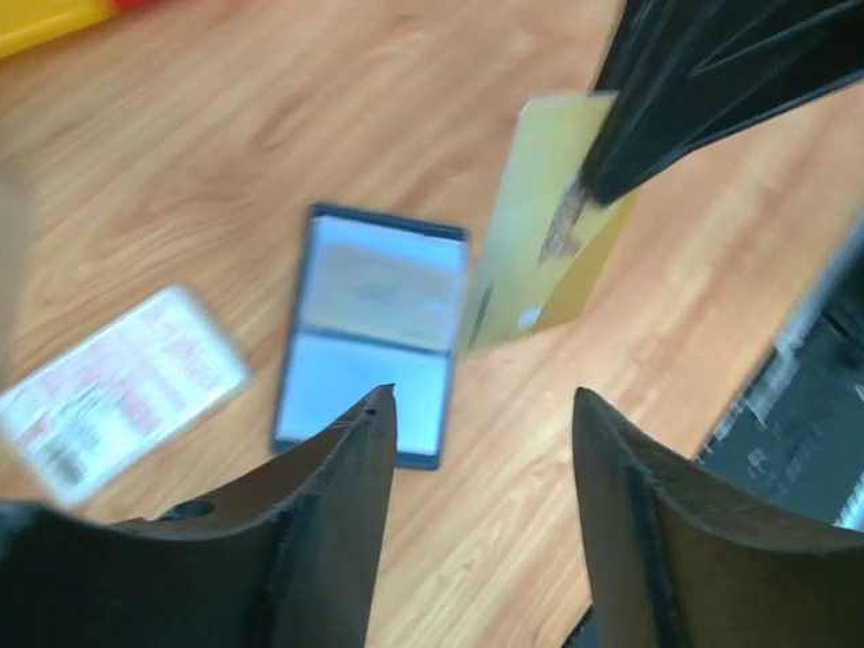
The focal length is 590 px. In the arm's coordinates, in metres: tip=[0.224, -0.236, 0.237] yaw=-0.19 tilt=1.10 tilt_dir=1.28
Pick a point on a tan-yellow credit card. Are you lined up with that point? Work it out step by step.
Tan-yellow credit card: pixel (527, 296)
Spot straight below the gripper: (409, 428)
Gap right in the image: about 0.017 m
Gap up in the image: about 0.034 m
Image right, in the arm's axes = (cos(yaw), sin(yaw)) = (cos(-0.19), sin(-0.19)) = (0.982, -0.189)
Image up, in the arm's axes = (-sin(yaw), cos(yaw)) = (0.189, 0.982)
Move = gap right * image right + gap up * image up = 0.017 * (0.982, -0.189) + 0.034 * (0.189, 0.982) = (0.023, 0.030) m
Target = tip + move = (0.224, -0.236) + (0.023, 0.030) = (0.247, -0.206) m
Distance to move = sqrt(0.023^2 + 0.030^2) = 0.038 m
Lined up (within 0.02 m)? 0.038 >= 0.02, so no
